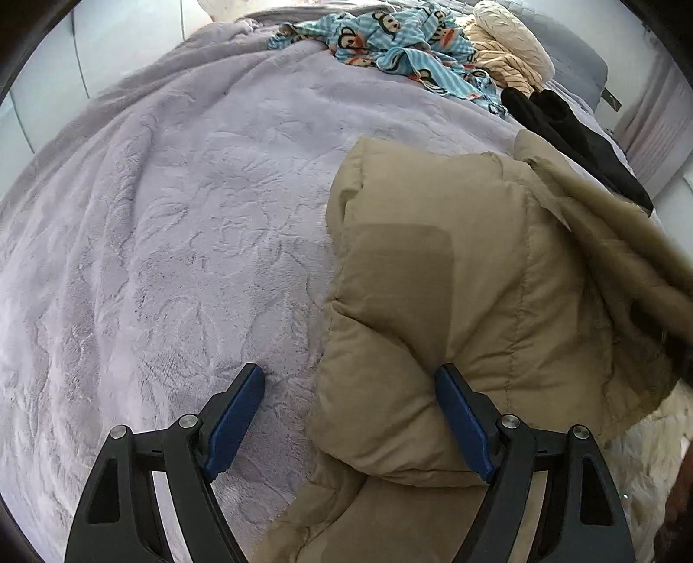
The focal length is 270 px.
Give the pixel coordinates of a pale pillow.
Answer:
[515, 30]

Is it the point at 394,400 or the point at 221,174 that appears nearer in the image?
the point at 394,400

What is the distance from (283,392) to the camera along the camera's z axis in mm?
112

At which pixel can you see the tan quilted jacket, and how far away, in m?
[455,295], 0.105 m

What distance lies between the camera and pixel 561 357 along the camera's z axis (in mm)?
101

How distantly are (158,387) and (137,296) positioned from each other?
0.056m

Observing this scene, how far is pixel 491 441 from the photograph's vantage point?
62 millimetres

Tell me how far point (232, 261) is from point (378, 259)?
0.271ft

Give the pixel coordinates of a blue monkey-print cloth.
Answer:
[390,39]

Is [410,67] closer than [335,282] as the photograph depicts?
No

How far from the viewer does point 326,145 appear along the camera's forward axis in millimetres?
201

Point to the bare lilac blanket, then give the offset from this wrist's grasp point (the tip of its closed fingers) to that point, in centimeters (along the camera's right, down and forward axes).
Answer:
[173, 225], offset (-11.2, -7.9, 1.3)

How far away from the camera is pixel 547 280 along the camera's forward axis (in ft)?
0.356

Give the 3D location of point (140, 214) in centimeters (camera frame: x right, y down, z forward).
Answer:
(-14.6, -5.7, 14.3)

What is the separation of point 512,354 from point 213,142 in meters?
0.263

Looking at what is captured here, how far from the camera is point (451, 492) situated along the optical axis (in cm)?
8.1

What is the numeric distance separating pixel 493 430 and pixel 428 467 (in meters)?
0.029

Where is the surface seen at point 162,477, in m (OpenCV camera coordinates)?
(-0.089, 0.088, 0.084)

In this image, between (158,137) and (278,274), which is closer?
(278,274)

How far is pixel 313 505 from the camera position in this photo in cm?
8.1

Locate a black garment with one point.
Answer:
[576, 143]

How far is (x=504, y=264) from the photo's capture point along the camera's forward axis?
109 millimetres
